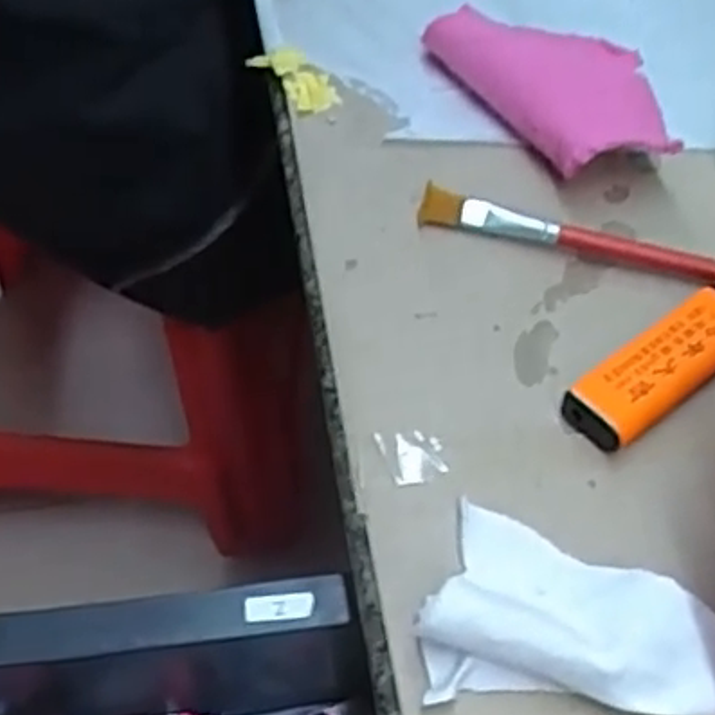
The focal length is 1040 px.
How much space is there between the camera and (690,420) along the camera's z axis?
0.314 meters

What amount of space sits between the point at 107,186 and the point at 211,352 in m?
0.271

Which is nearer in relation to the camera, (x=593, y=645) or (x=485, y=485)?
(x=593, y=645)

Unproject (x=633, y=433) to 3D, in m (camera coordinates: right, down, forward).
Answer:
(0.082, 0.022, 0.304)

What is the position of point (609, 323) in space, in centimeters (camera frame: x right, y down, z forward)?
(8.3, -1.1, 33.9)

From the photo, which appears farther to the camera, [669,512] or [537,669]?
[669,512]

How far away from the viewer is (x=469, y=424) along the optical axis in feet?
1.030

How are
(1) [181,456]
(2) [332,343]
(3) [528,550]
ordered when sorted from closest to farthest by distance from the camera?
(3) [528,550] < (2) [332,343] < (1) [181,456]

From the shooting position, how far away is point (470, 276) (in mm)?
348

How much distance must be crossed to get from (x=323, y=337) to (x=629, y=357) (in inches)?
3.82

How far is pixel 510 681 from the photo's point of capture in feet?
0.867

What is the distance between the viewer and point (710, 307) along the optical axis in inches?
12.99

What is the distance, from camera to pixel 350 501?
301 mm

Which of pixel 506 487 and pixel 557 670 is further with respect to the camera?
pixel 506 487

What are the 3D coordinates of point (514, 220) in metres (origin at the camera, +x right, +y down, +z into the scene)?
(0.054, -0.047, 0.356)

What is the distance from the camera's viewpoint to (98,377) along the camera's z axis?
113.9cm

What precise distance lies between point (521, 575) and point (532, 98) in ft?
0.596

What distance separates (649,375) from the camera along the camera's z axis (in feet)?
1.021

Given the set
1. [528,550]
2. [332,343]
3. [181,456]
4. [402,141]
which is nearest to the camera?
[528,550]

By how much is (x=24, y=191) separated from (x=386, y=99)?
344 millimetres

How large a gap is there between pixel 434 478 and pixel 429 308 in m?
0.064

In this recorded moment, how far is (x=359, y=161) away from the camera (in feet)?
1.242

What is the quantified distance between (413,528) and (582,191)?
0.154 m
